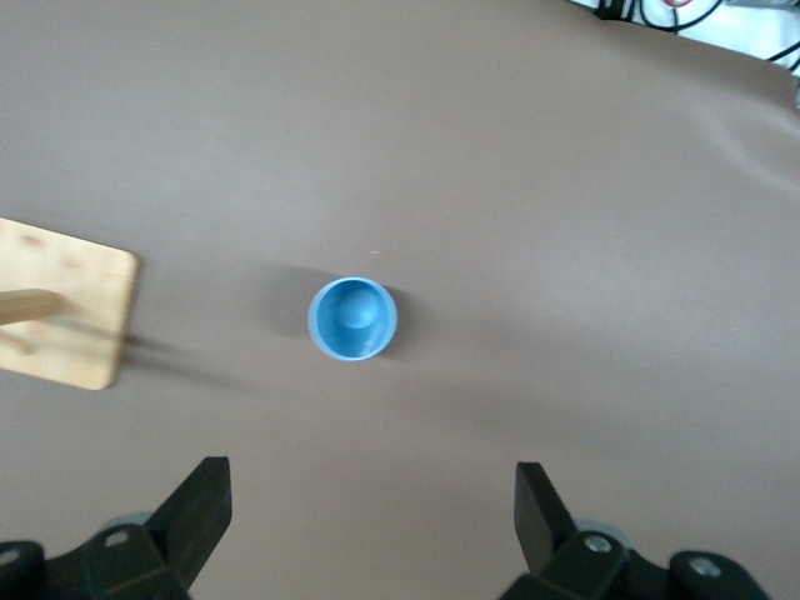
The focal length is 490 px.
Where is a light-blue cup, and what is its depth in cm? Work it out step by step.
Position in the image: (354, 311)
Edges: (308, 319), (396, 319)
Apparent span = 396 - 308 = 88 px
Real span ≈ 9.5 cm
Depth = focal length · real span / apparent span = 490 · 9.5 / 88 = 52.9 cm
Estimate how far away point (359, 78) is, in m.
0.533
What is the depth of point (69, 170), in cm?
52.0
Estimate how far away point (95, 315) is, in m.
0.530
